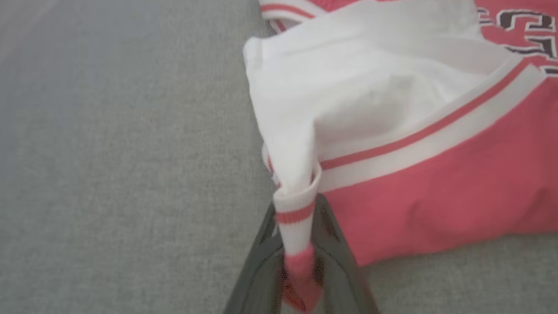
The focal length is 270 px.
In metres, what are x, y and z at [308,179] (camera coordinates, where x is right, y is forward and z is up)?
(0.009, 0.084, -0.007)

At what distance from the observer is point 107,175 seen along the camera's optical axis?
0.140m

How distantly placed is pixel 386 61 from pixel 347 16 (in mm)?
36

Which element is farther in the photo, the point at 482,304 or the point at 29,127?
the point at 29,127

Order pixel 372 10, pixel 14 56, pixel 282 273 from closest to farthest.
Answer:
pixel 282 273 < pixel 372 10 < pixel 14 56

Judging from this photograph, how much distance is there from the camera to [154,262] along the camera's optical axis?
11.4 centimetres

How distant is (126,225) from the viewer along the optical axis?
124 mm

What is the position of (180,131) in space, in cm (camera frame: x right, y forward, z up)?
(-5.2, 15.0, 1.3)

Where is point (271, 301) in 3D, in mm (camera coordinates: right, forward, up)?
(-2, 63, -35)

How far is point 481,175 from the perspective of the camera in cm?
10.2

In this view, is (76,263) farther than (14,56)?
No

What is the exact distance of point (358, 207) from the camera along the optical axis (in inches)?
4.13

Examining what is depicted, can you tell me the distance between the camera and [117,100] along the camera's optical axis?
6.70 inches

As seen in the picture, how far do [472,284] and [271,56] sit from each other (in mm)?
139

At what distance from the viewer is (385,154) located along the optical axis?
11.2 centimetres

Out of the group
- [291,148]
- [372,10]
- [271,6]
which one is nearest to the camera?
[291,148]

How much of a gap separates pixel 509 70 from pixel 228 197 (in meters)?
0.137

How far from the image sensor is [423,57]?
0.410 ft

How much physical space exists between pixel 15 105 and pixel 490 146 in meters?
0.274

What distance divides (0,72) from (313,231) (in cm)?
27.6

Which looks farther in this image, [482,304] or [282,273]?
[482,304]

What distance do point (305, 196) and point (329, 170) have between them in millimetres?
36

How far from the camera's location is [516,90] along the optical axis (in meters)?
0.110
